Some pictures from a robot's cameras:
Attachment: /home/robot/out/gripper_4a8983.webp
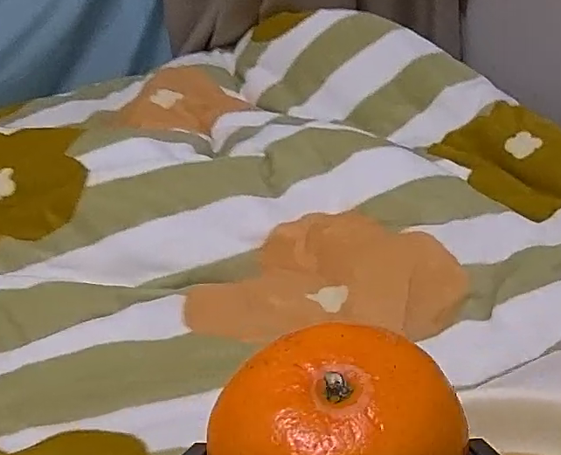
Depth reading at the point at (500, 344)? 58.6 centimeters
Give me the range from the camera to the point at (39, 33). 127.4 centimeters
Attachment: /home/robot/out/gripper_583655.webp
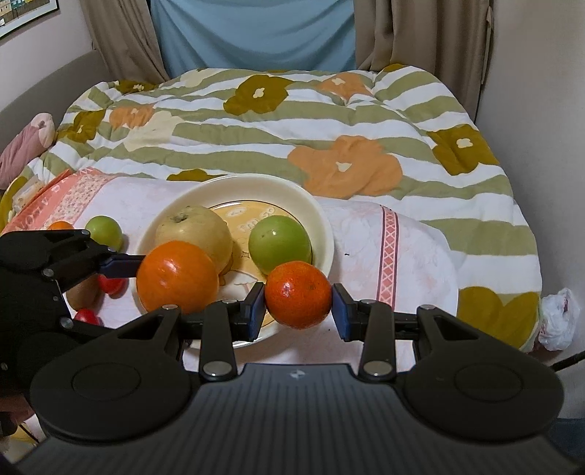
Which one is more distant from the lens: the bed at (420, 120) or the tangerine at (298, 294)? The bed
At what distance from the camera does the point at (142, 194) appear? 35.9 centimeters
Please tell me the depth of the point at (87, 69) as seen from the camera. 104.8 centimeters
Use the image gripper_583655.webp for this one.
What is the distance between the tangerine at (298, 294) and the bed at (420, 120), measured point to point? 87.4 centimeters
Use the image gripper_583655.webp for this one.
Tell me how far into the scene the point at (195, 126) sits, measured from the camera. 80.6 centimeters
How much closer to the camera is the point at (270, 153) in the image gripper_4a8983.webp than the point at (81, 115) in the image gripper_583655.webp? 12.5 centimeters
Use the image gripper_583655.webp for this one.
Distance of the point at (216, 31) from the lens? 118.7 centimeters
